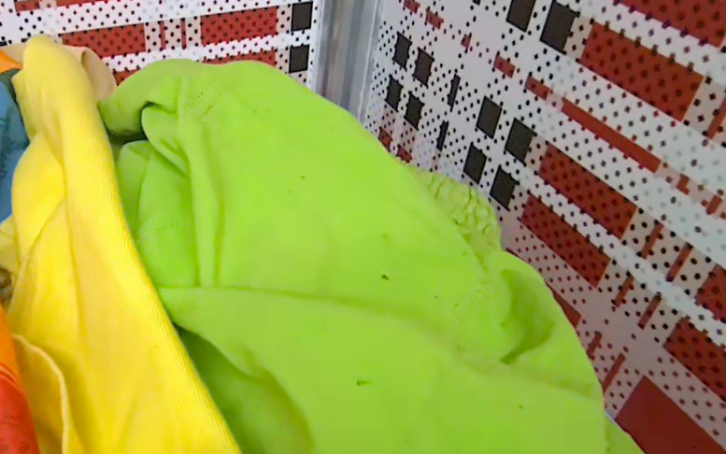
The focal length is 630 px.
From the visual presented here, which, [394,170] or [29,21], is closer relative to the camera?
[394,170]

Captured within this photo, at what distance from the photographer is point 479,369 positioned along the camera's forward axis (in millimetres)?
210

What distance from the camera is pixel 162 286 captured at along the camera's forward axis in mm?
216

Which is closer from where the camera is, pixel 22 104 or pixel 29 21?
pixel 22 104

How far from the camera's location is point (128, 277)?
208 millimetres

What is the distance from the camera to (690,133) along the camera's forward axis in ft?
1.185

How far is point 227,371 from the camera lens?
203 mm

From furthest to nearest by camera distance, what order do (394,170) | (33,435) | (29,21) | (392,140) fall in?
1. (392,140)
2. (29,21)
3. (394,170)
4. (33,435)

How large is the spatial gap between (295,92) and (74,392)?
0.143 meters

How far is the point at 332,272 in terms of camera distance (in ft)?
0.768

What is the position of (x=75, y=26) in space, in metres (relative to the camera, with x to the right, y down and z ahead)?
(-0.227, -0.150, 0.475)

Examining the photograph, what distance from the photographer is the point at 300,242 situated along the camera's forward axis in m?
0.234

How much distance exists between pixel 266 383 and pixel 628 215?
266 millimetres

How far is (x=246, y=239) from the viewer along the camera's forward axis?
22.7cm

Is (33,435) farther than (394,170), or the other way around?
(394,170)

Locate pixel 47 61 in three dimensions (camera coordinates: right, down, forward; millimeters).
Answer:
(-149, -75, 280)

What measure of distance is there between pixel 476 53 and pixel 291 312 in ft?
1.027

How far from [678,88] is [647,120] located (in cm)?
2.0

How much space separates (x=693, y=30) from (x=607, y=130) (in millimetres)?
60

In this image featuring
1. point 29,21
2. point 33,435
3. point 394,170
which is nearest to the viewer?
point 33,435

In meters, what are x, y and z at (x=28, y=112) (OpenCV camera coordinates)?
(-0.195, -0.065, 0.340)

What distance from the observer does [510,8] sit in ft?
1.456

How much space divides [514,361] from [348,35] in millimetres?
382
